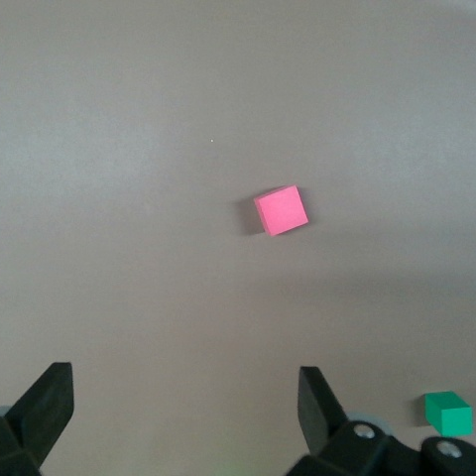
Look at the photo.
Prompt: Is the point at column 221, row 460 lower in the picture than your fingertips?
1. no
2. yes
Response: 2.

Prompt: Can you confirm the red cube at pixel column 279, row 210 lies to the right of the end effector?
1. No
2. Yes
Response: 2.

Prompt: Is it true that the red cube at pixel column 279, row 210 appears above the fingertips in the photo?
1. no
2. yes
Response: 2.

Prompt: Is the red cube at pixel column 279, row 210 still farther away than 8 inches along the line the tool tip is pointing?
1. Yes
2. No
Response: 1.

